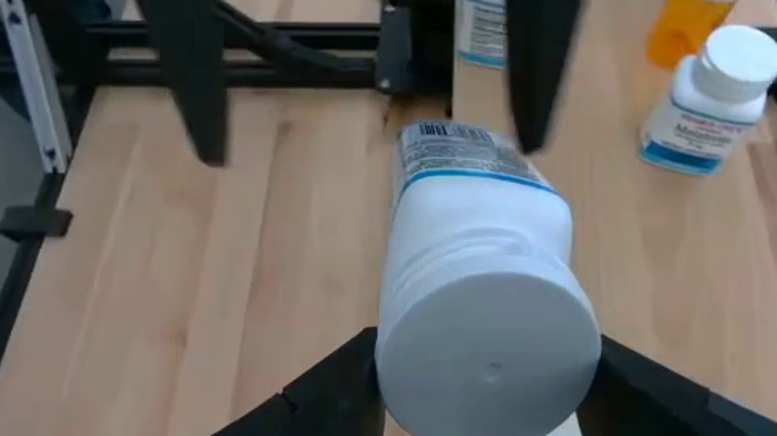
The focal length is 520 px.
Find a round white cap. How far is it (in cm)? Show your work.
Location: (490, 335)
Endpoints: (380, 379), (597, 327)
Size in the image = √((597 − 380)² + (379 − 327)²) = 223 px
Actual size ≈ 3.8 cm
Distance = focal length × actual size / size in the image = 520 × 3.8 / 223 = 8.9 cm
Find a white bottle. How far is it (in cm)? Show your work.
Location: (709, 111)
Endpoints: (675, 170), (754, 29)
Size in the image = √((754 − 675)² + (170 − 29)²) = 162 px
Actual size ≈ 8.7 cm
Distance = focal length × actual size / size in the image = 520 × 8.7 / 162 = 27.9 cm
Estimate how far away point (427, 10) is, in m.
0.46
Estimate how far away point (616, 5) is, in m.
0.39
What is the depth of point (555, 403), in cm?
9.2
